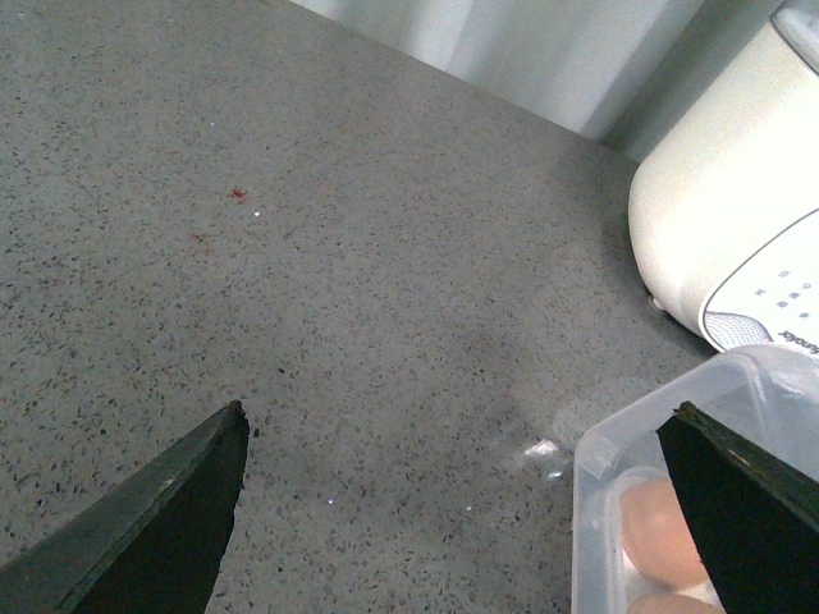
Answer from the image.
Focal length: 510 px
Question: Which sideways direction, right or left, would not bring the gripper nearer to the white kitchen appliance @ (723,205) as the camera sees it?
Answer: Left

Question: Within the frame, could more equal-width items be lined up side by side to the right of the white kitchen appliance @ (723,205) than to its left?
Answer: No

